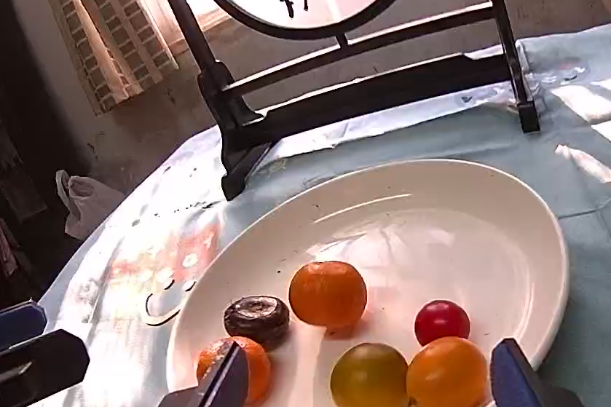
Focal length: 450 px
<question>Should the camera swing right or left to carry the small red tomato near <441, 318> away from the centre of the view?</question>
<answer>left</answer>
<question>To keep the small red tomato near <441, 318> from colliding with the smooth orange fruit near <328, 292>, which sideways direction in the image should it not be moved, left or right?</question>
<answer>left</answer>
